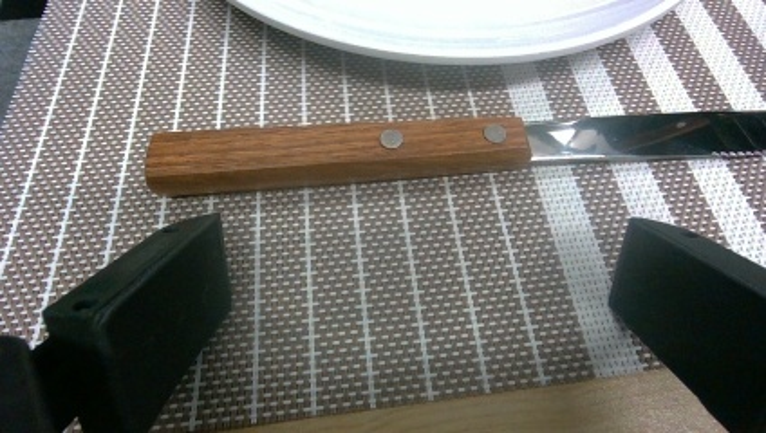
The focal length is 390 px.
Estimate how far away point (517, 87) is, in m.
0.123
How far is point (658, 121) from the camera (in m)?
0.114
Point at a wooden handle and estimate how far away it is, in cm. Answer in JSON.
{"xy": [241, 157], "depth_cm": 9.7}
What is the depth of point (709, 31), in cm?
13.3
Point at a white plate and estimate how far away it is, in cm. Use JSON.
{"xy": [474, 31], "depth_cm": 10.7}
